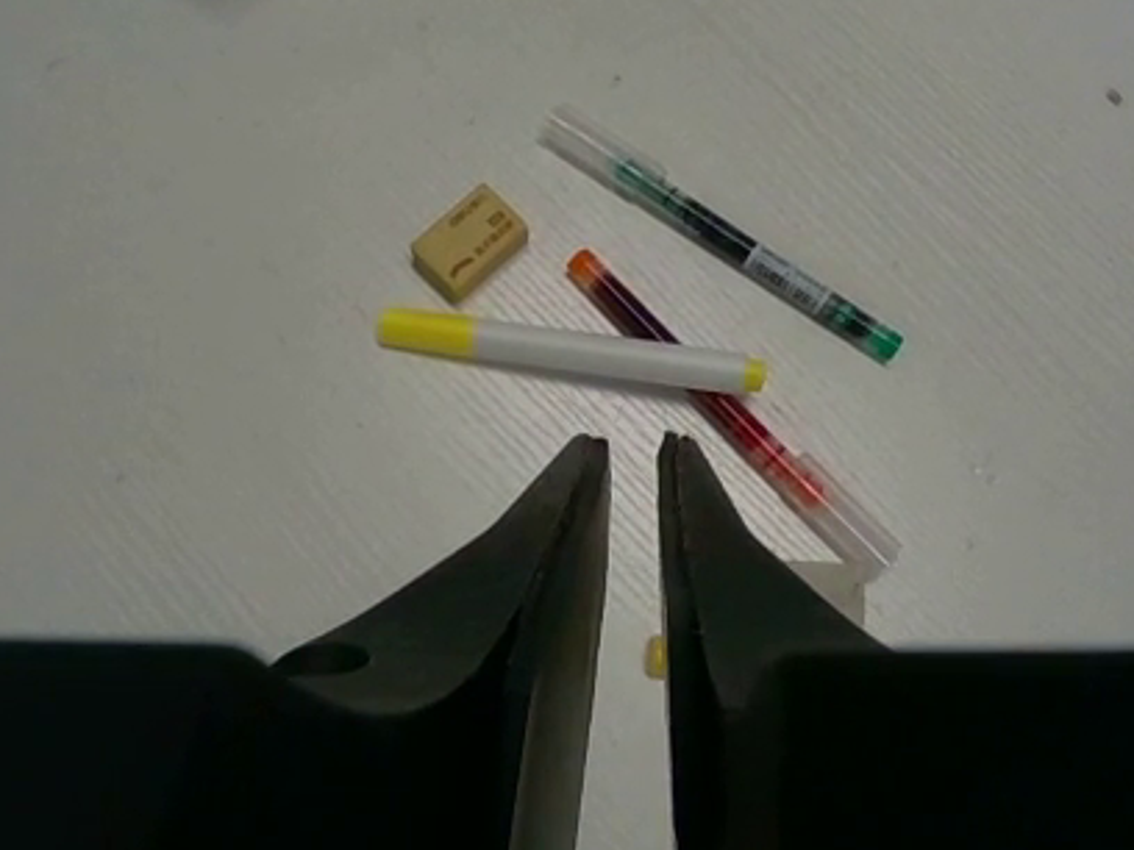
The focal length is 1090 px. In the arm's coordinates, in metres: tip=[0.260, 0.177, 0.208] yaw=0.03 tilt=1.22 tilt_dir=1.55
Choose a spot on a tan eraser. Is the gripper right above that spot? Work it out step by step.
Tan eraser: pixel (459, 254)
Where the gripper would land: (581, 601)
Error right in the image ≈ -0.043 m
Error up in the image ≈ 0.107 m
Image right, in the arm's axes = (cos(yaw), sin(yaw)) = (cos(0.03), sin(0.03)) = (1.000, 0.030)
Image up, in the arm's axes = (-sin(yaw), cos(yaw)) = (-0.030, 1.000)
Move = error right · image right + error up · image up = -0.043 · (1.000, 0.030) + 0.107 · (-0.030, 1.000) = (-0.046, 0.106) m
Goal = tip + move = (0.260, 0.177) + (-0.046, 0.106) = (0.214, 0.283) m
Length of the move = √((-0.046)² + 0.106²) = 0.116 m
Lined up (within 0.02 m)? 0.116 ≥ 0.02, so no
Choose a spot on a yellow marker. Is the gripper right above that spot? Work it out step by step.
Yellow marker: pixel (421, 331)
Where the gripper would land: (581, 601)
Error right in the image ≈ -0.054 m
Error up in the image ≈ 0.082 m
Image right, in the arm's axes = (cos(yaw), sin(yaw)) = (cos(0.03), sin(0.03)) = (1.000, 0.030)
Image up, in the arm's axes = (-sin(yaw), cos(yaw)) = (-0.030, 1.000)
Move = error right · image right + error up · image up = -0.054 · (1.000, 0.030) + 0.082 · (-0.030, 1.000) = (-0.056, 0.080) m
Goal = tip + move = (0.260, 0.177) + (-0.056, 0.080) = (0.204, 0.257) m
Length of the move = √((-0.056)² + 0.080²) = 0.098 m
Lined up (within 0.02 m)? 0.098 ≥ 0.02, so no
